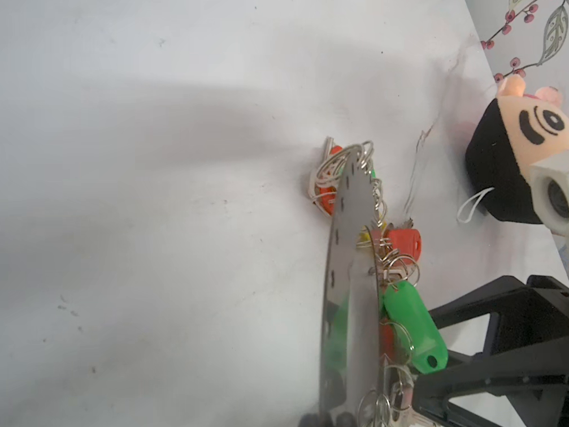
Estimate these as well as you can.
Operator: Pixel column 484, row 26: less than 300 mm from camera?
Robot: no
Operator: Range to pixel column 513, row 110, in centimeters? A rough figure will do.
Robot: 31 cm
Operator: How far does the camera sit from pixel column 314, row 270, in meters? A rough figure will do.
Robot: 0.19 m
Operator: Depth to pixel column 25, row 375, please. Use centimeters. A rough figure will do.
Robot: 11 cm
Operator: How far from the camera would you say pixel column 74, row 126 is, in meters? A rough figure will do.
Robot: 0.14 m
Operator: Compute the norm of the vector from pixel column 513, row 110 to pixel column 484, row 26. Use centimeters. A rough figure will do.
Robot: 37 cm
